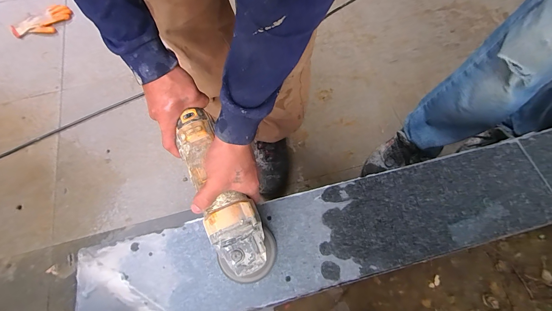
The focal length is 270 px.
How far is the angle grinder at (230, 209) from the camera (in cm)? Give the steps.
Opposite edges: (180, 116), (261, 278)
Physical span ~ 25.7 cm
Span in the image = sqrt((261 - 180)**2 + (278 - 116)**2) = 181 px
Distance = focal length * physical span / span in the image = 270 * 25.7 / 181 = 38.3 cm
